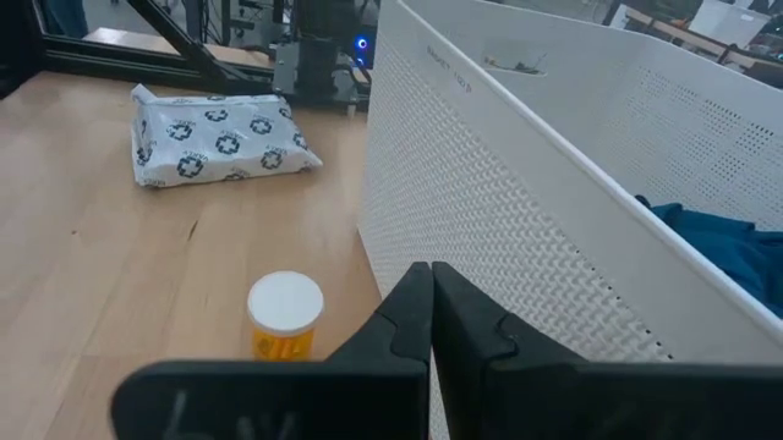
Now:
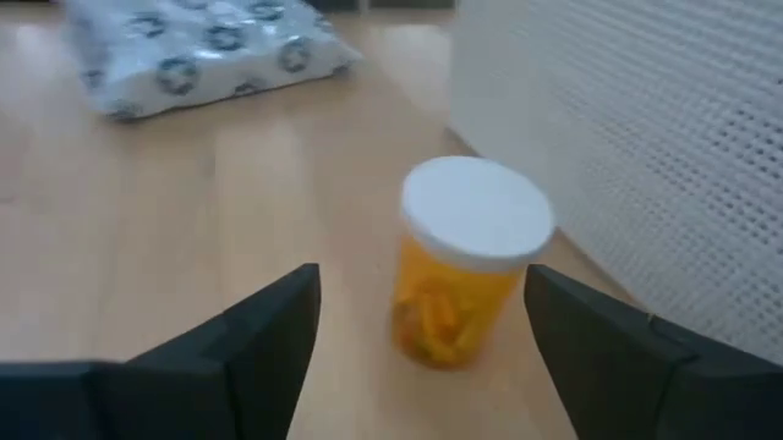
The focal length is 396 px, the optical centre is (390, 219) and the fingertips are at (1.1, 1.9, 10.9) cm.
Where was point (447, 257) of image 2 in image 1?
[266, 331]
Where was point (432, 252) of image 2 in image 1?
[260, 328]
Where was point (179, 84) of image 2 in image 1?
[189, 172]
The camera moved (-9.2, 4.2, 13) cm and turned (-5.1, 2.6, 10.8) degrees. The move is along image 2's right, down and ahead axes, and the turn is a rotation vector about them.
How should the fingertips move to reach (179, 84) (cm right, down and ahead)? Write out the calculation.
Match in image 1: (189, 172)
Lens distortion: small
Corrected for the turn = (189, 172) rotated by (5.1, -2.6, -10.8) degrees = (155, 176)
Parallax in y = 176 − 84 = 92 px
Pixels from centre = 176 − 219 = -43 px
Depth = (focal length × move down − pixels from centre × move ahead) / parallax = (396 × 4.2 − (-43) × 13) / 92 = (1663.2 − (-559)) / 92 = 2222.2 / 92 = 24.2 cm
Right of the camera ≈ -13.1 cm
Down from the camera ≈ -8.3 cm
Offset = (right, down, depth) − fingertips = (-13.1, -8.3, 24.2) − (1.1, 1.9, 10.9) = (-14.2, -10.2, 13.3) cm
Is that point where the fingertips would close? no
